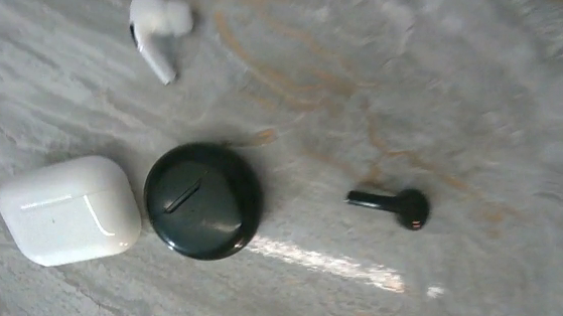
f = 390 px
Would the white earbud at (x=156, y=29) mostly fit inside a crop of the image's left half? Yes.
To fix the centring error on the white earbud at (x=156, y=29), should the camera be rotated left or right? Left.
